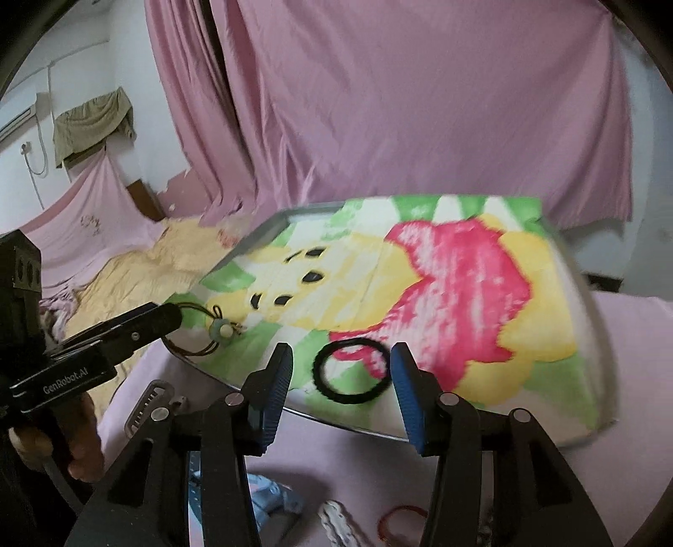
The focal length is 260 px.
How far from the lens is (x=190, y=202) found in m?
1.732

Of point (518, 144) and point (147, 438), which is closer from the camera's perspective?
point (147, 438)

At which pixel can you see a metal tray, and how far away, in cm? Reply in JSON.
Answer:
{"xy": [303, 209], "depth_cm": 35.2}

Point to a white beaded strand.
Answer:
[337,522]

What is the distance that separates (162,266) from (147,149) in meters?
1.312

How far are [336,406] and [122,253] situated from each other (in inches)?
84.78

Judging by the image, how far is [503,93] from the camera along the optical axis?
1.715 feet

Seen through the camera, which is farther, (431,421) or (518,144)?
(518,144)

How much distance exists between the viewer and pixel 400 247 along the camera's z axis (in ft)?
0.878

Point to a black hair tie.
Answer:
(351, 373)

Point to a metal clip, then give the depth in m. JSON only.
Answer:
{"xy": [147, 404], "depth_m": 0.148}

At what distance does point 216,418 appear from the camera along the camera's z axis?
6.5cm

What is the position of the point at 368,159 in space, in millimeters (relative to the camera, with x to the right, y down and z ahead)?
(102, -427, 812)

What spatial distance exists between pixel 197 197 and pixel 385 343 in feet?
6.415

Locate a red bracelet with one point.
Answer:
(400,518)

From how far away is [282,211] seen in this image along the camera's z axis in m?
0.358

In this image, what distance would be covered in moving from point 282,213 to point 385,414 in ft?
0.995

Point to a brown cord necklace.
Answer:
(198, 349)

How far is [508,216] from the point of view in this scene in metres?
0.232

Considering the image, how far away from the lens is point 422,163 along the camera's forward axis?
0.773 m

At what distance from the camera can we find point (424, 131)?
27.97 inches

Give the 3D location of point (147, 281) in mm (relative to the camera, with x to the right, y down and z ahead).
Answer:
(-952, -11, 1037)

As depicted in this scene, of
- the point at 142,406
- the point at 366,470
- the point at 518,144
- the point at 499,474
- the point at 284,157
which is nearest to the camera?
the point at 499,474
